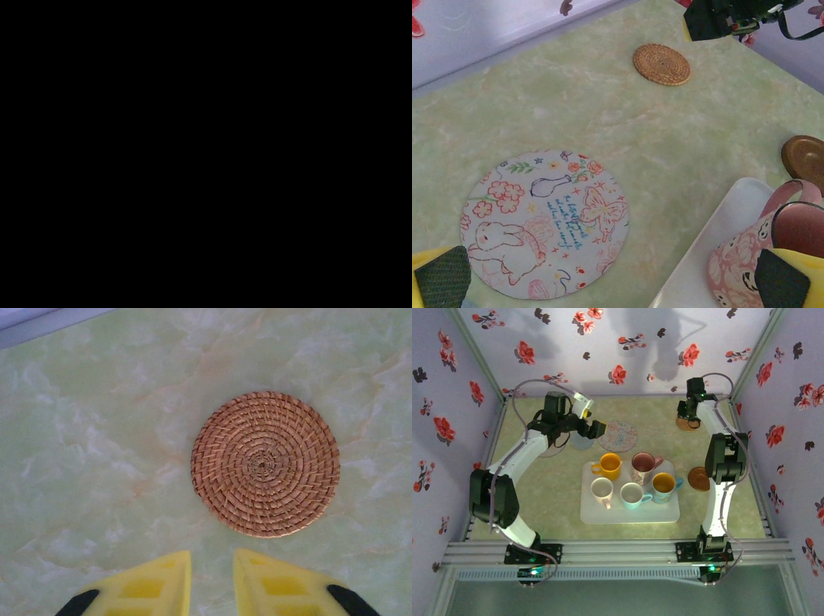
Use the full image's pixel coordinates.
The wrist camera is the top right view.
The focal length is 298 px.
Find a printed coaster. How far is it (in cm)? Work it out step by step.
Location: (545, 224)
Edge pixels: (518, 156), (571, 293)
Apparent size = √((571 − 518)² + (293 − 156)²) = 147 px
Real size ≈ 16.9 cm
Depth = focal length × real size ÷ apparent size = 298 × 16.9 ÷ 147 = 34.3 cm
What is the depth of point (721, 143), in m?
0.451
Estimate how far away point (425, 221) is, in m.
0.303
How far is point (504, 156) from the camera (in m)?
0.365
